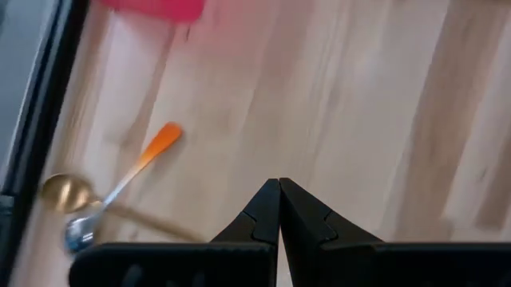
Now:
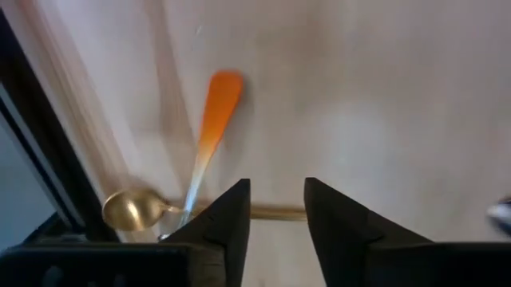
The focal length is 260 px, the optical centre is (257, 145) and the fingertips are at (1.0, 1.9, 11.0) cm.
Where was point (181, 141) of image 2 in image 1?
[131, 152]
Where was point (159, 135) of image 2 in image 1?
[119, 145]
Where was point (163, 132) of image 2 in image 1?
[122, 144]
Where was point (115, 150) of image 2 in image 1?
[83, 145]
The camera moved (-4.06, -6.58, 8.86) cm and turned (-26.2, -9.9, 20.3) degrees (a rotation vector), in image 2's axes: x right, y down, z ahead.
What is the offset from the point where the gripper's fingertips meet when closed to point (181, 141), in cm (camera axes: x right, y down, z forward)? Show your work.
In image 1: (131, 152)
Lens distortion: small
Without the rotation = (131, 152) rotated by (26.2, 9.9, -20.3) degrees = (166, 69)
Parallax in y = 69 - 141 = -72 px
Pixels from centre = 69 - 145 = -76 px
Depth = (focal length · move down - pixels from centre · move ahead) / parallax = (260 · (-6.58) - (-76) · 8.86) / (-72) = (-1710.8 - (-673.36)) / (-72) = -1037.44 / (-72) = 14.4 cm
Right of the camera = (x - centre x) · depth / focal length = (181 - 257) · 14.4 / 260 = -4.2 cm
Down from the camera = (y - centre y) · depth / focal length = (141 - 145) · 14.4 / 260 = -0.2 cm
From the fingertips = (right, down, depth) - fingertips = (-4.2, -0.2, 14.4) - (1.0, 1.9, 11.0) = (-5.2, -2.1, 3.4) cm
Would the fingertips close on that exact spot? no
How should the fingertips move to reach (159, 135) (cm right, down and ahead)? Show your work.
In image 1: (119, 145)
Lens distortion: small
Without the rotation = (119, 145) rotated by (26.2, 9.9, -20.3) degrees = (152, 67)
Parallax in y = 67 - 135 = -68 px
Pixels from centre = 67 - 145 = -78 px
Depth = (focal length · move down - pixels from centre · move ahead) / parallax = (260 · (-6.58) - (-78) · 8.86) / (-68) = (-1710.8 - (-691.08)) / (-68) = -1019.72 / (-68) = 15.0 cm
Right of the camera = (x - centre x) · depth / focal length = (159 - 257) · 15.0 / 260 = -5.7 cm
Down from the camera = (y - centre y) · depth / focal length = (135 - 145) · 15.0 / 260 = -0.6 cm
From the fingertips = (right, down, depth) - fingertips = (-5.7, -0.6, 15.0) - (1.0, 1.9, 11.0) = (-6.7, -2.5, 4.0) cm
Would the fingertips close on that exact spot? no
